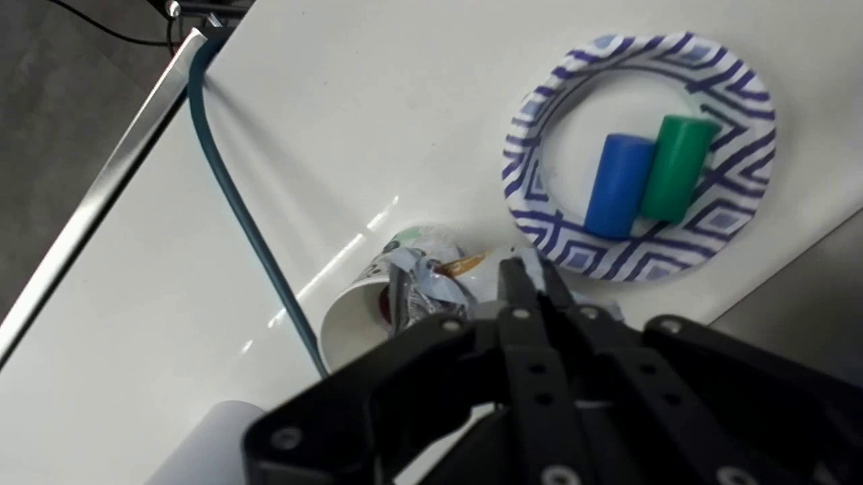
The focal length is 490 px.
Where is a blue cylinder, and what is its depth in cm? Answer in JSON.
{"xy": [628, 150], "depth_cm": 29.1}
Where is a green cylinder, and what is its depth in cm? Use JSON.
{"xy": [688, 133], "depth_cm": 28.4}
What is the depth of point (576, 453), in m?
0.073
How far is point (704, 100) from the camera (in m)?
0.286
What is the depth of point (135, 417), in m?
0.472
